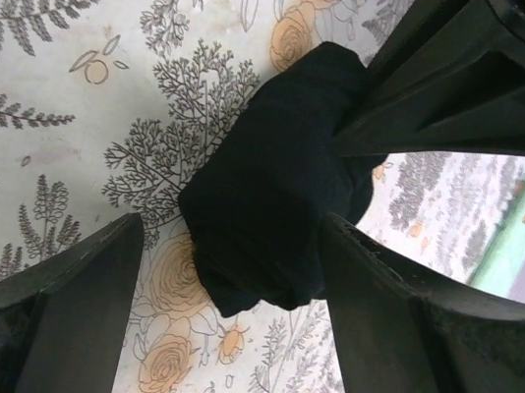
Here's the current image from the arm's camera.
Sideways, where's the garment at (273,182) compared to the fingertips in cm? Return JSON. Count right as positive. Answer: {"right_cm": 1.7}
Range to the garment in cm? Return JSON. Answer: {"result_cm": 15.2}
